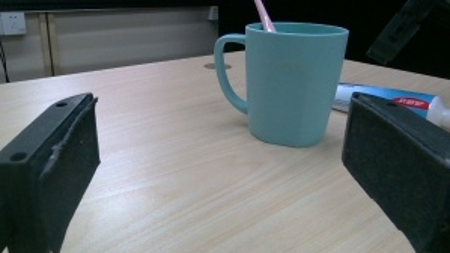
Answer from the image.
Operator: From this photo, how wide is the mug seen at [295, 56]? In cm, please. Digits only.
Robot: 11.1
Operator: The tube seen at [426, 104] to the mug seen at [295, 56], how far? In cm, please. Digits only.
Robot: 15.4
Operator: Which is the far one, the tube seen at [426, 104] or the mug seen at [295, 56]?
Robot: tube
